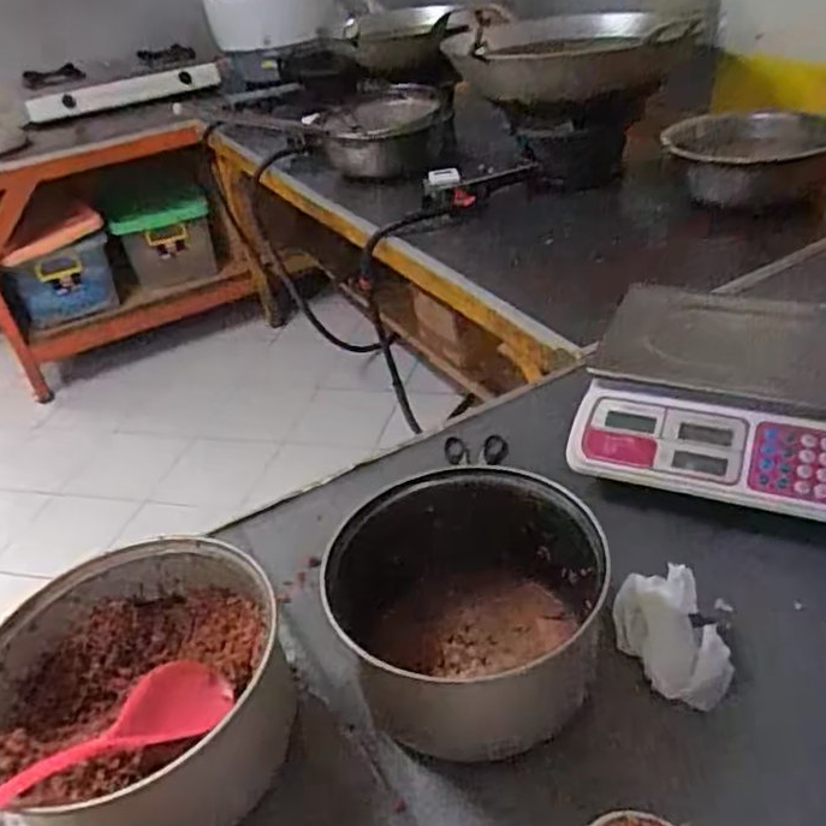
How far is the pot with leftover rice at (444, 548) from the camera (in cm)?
64.8
